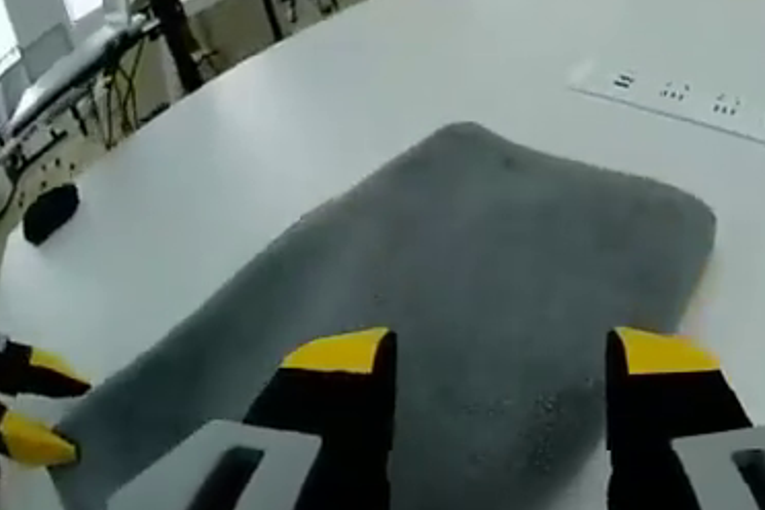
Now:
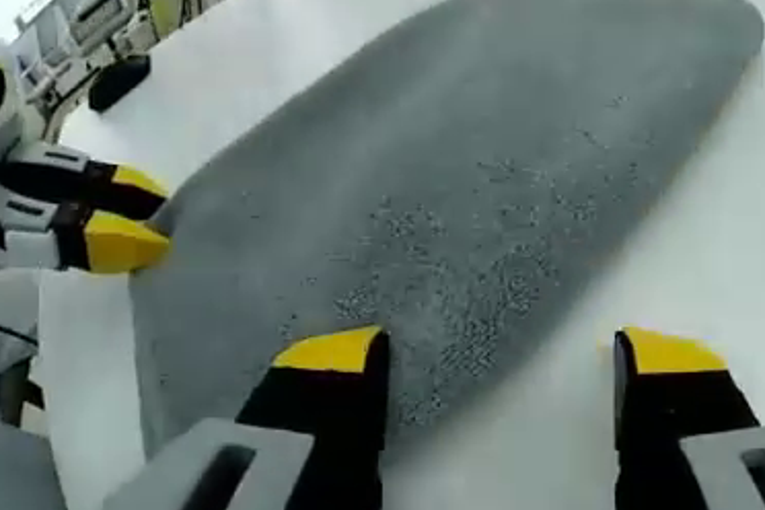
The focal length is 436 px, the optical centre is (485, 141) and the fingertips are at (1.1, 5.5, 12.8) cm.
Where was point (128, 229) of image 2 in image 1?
[36, 434]
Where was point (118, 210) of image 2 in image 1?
[38, 392]
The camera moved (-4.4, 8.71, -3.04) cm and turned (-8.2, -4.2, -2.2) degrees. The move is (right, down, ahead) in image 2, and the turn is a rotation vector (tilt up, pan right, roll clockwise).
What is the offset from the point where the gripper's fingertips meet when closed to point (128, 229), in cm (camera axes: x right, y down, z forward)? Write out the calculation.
In image 1: (36, 434)
Lens distortion: too large to triangulate
Depth ≈ 15.2 cm
Right of the camera ≈ -17.0 cm
Down from the camera ≈ 4.2 cm
From the fingertips = (right, down, depth) - fingertips = (-17.0, 4.2, 15.2) - (1.1, 5.5, 12.8) = (-18.1, -1.3, 2.4) cm
Would closing now pinch that exact spot? no
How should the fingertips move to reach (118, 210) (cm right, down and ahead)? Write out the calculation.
In image 1: (38, 392)
Lens distortion: too large to triangulate
Depth ≈ 18.4 cm
Right of the camera ≈ -21.5 cm
Down from the camera ≈ 4.1 cm
From the fingertips = (right, down, depth) - fingertips = (-21.5, 4.1, 18.4) - (1.1, 5.5, 12.8) = (-22.6, -1.4, 5.6) cm
Would closing now pinch that exact spot? no
